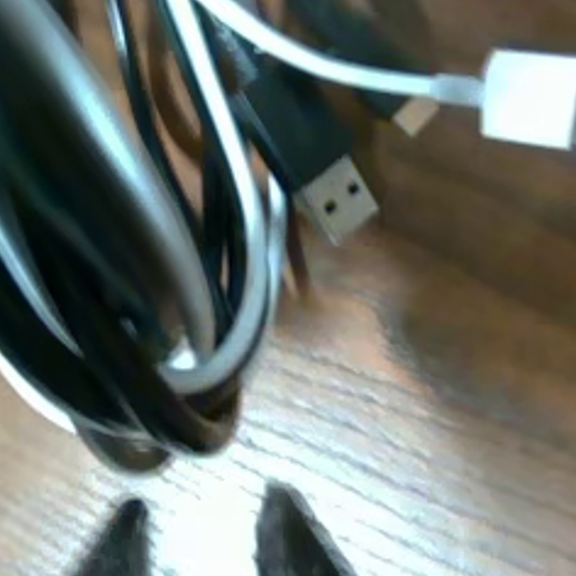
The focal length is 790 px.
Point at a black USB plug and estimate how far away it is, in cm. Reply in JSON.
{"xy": [296, 128], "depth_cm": 13.6}
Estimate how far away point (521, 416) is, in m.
0.14
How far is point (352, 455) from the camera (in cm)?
15.1
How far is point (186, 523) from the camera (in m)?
0.16
